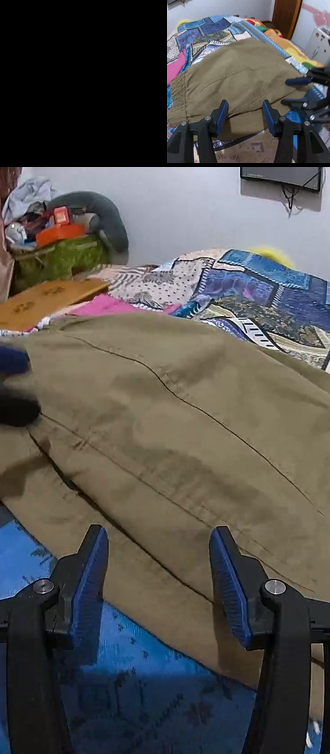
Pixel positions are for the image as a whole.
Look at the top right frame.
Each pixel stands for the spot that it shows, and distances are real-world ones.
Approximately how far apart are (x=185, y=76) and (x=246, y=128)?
17.0cm

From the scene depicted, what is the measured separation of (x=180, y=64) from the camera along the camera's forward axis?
29.1 centimetres

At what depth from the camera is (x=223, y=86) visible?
141mm

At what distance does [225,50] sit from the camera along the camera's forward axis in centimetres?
19.9

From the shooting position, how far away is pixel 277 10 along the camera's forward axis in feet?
5.078

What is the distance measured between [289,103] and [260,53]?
0.179 m

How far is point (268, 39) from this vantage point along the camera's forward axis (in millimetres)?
406

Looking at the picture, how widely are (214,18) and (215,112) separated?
77.4 centimetres

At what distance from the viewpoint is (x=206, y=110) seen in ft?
0.398

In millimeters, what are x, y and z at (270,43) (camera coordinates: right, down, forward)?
(100, -172, 355)

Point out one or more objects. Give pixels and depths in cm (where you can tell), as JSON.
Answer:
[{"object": "patchwork quilt", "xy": [211, 31], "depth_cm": 48.0}, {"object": "pink garment", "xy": [168, 75]}, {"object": "white appliance", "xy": [318, 45]}]

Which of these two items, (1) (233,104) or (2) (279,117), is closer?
(2) (279,117)

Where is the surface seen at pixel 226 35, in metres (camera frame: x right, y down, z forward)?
(-0.117, -0.243, 0.389)

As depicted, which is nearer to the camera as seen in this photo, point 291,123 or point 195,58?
point 291,123

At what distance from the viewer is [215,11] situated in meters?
1.039

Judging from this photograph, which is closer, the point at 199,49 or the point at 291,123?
the point at 291,123

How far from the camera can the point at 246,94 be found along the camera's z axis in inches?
5.27

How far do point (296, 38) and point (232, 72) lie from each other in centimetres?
150.4
